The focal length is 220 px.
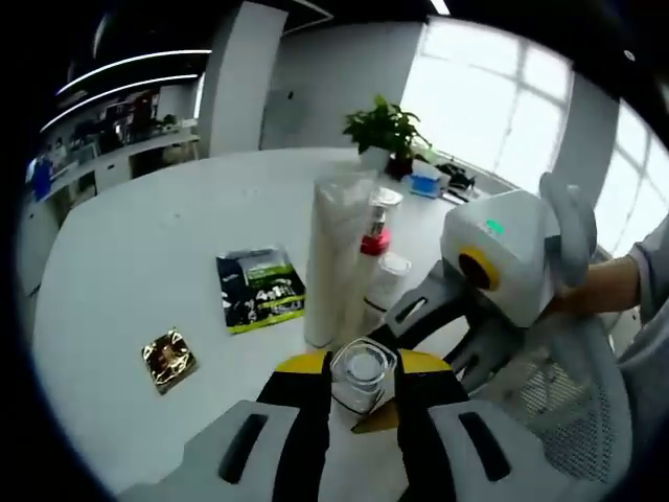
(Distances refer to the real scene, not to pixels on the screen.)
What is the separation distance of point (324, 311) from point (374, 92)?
269.4cm

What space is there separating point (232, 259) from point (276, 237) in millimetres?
99

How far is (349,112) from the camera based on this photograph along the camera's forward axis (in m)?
2.27

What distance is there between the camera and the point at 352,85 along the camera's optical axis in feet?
6.82

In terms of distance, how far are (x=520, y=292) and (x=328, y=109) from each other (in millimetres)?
2994

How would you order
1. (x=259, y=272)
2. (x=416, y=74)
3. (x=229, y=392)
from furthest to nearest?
(x=416, y=74) → (x=259, y=272) → (x=229, y=392)

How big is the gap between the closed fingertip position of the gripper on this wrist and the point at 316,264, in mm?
53

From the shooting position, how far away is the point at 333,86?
2168 mm

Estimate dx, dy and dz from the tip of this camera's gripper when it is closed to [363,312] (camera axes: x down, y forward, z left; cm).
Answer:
(-0.1, 7.3, -0.9)

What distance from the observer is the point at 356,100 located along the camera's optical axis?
216.2 centimetres

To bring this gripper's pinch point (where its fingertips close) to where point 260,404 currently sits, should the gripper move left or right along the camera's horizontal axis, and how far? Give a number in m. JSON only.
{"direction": "left", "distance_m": 0.029}

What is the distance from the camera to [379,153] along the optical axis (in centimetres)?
90.6

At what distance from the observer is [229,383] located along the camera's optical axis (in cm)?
16.7

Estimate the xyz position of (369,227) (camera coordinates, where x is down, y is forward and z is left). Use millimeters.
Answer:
(-24, 177, -10)

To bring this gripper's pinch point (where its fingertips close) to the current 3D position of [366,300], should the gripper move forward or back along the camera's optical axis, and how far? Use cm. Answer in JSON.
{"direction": "forward", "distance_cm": 6.8}

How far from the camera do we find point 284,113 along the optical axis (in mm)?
2589

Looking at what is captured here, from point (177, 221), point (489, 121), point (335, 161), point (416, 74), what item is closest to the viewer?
point (177, 221)

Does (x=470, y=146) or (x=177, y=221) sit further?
(x=470, y=146)

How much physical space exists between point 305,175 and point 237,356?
2.226ft

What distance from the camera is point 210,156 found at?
78.38 inches

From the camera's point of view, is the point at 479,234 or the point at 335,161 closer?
the point at 479,234

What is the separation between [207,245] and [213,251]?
26 mm

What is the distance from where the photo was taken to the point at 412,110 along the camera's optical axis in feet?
6.41

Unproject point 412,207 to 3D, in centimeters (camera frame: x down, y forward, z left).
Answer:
(-16.1, 68.7, -18.0)

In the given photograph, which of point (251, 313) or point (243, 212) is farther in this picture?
point (243, 212)

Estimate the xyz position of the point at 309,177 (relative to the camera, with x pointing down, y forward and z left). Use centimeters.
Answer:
(-28.0, 72.6, 16.2)

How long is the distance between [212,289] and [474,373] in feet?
1.01
